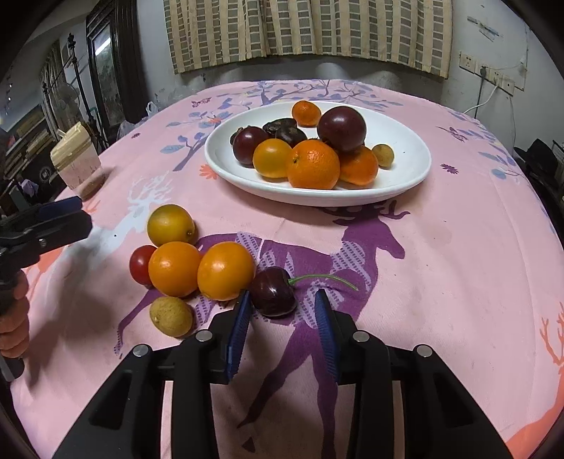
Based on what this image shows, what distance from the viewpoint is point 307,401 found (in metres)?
0.092

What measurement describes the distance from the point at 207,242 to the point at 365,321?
12.6 cm

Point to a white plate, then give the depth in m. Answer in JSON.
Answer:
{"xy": [405, 183], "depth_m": 0.143}

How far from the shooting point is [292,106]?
0.982 ft

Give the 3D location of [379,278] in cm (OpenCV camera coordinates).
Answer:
(6.4, 2.5, 13.3)

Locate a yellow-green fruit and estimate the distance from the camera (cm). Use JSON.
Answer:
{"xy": [170, 225], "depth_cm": 14.7}

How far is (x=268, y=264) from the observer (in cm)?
14.8

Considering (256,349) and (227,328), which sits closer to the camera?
(227,328)

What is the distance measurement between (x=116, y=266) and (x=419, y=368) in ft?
0.756

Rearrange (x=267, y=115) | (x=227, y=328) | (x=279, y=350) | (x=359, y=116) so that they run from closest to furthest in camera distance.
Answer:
(x=227, y=328) → (x=279, y=350) → (x=359, y=116) → (x=267, y=115)

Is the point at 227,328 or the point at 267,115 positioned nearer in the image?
the point at 227,328

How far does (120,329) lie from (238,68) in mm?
1253

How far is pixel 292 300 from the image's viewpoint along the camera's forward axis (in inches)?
4.65

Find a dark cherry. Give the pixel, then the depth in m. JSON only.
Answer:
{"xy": [273, 291], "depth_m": 0.115}

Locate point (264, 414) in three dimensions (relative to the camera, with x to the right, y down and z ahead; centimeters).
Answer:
(-1.0, 9.3, 8.9)

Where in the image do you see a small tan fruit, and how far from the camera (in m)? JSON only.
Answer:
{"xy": [172, 316], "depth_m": 0.108}

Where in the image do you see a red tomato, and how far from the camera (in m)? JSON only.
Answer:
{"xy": [141, 265], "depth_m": 0.132}

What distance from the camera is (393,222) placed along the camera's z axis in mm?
162

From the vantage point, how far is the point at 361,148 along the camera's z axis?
0.545 feet

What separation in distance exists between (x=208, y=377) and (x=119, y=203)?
0.263 meters

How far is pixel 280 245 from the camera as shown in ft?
0.509

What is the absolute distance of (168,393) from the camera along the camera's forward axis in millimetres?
94
